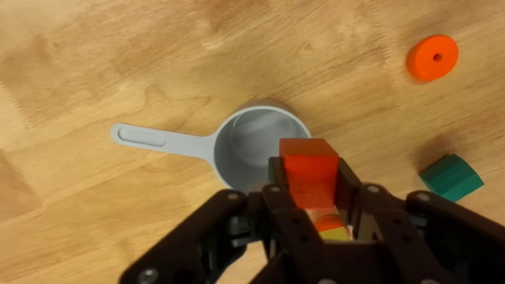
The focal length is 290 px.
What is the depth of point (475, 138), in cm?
29.3
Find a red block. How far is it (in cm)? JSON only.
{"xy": [309, 155], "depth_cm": 15.3}
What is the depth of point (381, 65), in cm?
27.0
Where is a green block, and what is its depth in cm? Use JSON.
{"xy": [449, 176], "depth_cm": 27.6}
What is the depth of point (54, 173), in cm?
32.0
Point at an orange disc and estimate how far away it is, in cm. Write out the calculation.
Location: (432, 58)
Edges: (421, 40), (444, 75)
Size in pixels = sqrt((444 - 421)^2 + (75 - 40)^2) = 42 px
True size: about 3.7 cm
Depth = focal length * true size / size in pixels = 290 * 3.7 / 42 = 25.5 cm
